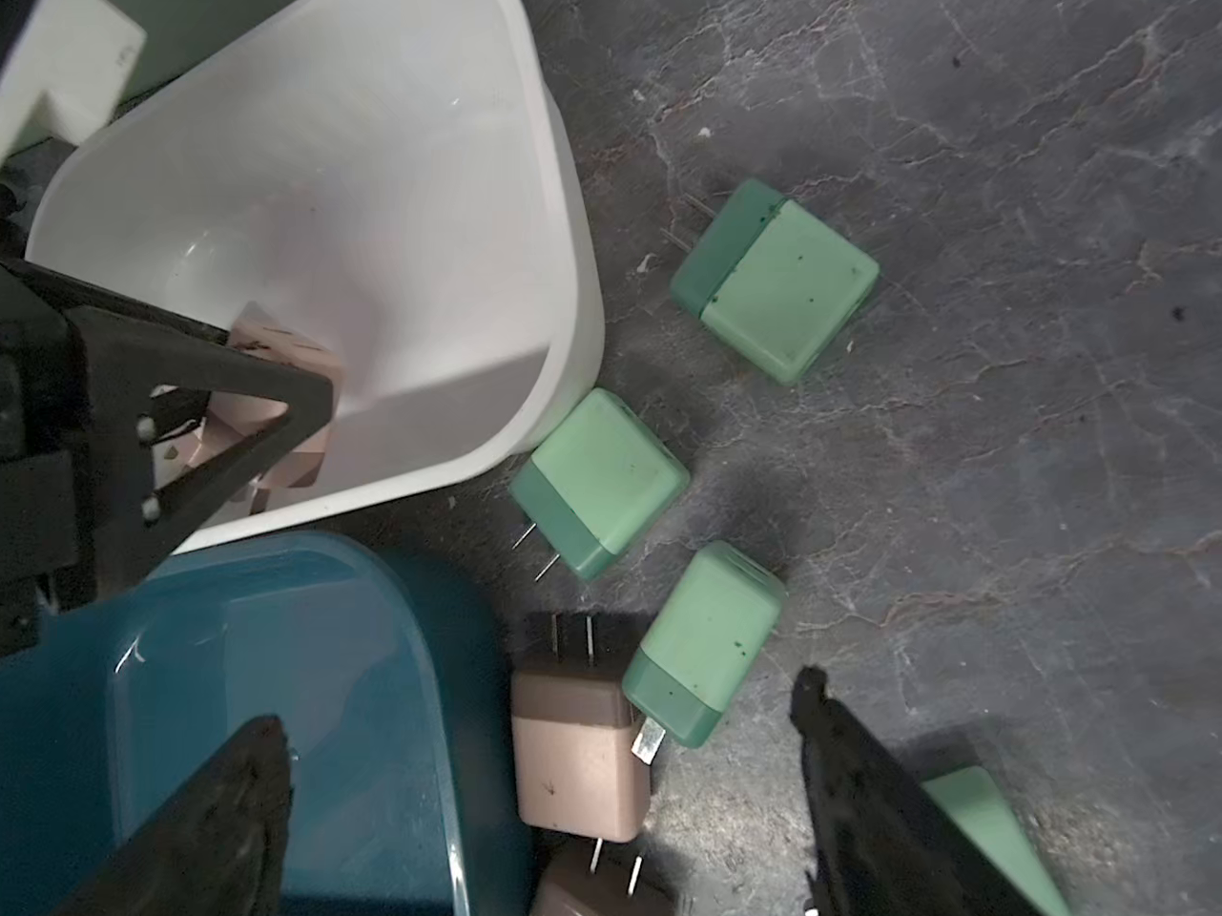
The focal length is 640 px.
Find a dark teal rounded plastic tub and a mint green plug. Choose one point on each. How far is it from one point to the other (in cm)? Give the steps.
Dark teal rounded plastic tub: at (296, 625), depth: about 28.3 cm
Mint green plug: at (773, 280), depth: about 18.9 cm
Gap across the image: about 21.6 cm
Depth gap = 28.3 - 18.9 = 9.4 cm
Total distance = sqrt(gap across the image^2 + depth gap^2) = sqrt(21.6^2 + 9.4^2) = 23.6 cm
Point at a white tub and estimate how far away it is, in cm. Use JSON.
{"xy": [346, 180], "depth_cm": 29.2}
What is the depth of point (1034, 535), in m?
0.180
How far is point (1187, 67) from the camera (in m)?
0.175
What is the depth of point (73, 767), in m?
0.305
